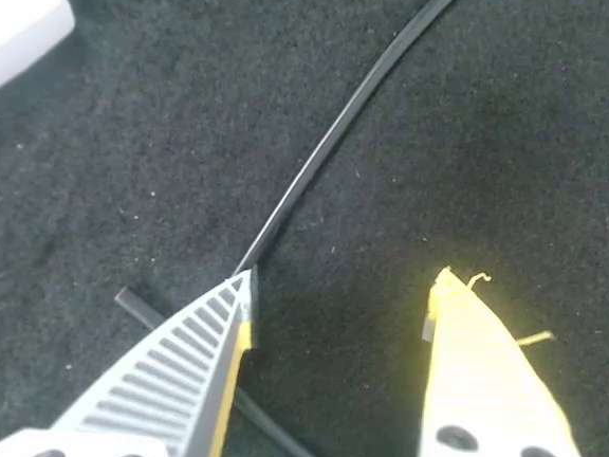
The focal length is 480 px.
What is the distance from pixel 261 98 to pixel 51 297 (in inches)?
3.03

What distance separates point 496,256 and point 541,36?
0.243 ft

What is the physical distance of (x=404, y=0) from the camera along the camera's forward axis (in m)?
0.147

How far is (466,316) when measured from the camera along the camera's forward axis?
0.357ft

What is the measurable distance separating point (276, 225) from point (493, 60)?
0.287ft

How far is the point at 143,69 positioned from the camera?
5.15 inches

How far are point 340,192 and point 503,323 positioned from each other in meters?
0.065

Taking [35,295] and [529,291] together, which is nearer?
[35,295]

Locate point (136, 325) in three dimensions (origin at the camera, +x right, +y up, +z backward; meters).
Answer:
(-0.044, -0.025, -0.128)

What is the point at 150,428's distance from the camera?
0.072 meters

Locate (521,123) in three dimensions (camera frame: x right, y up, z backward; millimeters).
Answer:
(69, 34, -154)

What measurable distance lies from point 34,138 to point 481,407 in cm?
12.1

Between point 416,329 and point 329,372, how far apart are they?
2.9 centimetres

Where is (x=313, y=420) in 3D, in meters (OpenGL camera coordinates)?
(0.003, -0.054, -0.137)

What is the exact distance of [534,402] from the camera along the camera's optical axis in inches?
3.33

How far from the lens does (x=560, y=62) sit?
0.518 feet

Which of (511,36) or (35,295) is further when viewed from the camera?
(511,36)

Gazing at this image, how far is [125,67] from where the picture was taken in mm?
130

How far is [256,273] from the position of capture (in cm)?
13.2

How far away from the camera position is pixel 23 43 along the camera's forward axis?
0.402 feet
